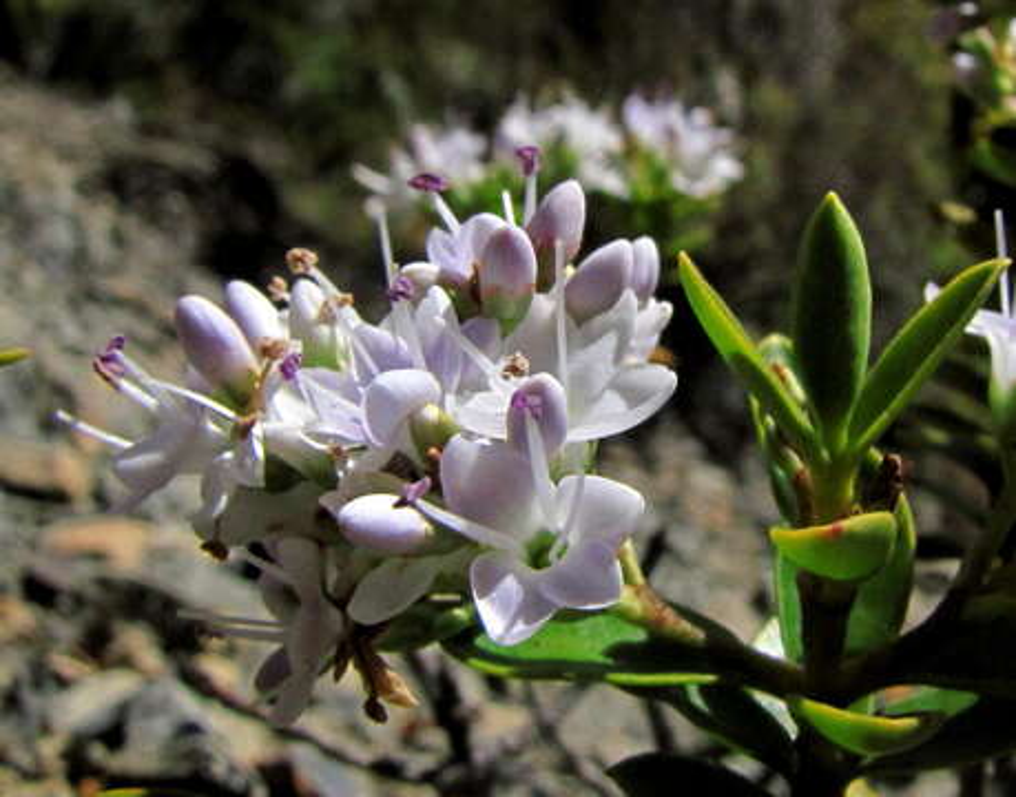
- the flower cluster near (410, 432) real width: 0.03 m.
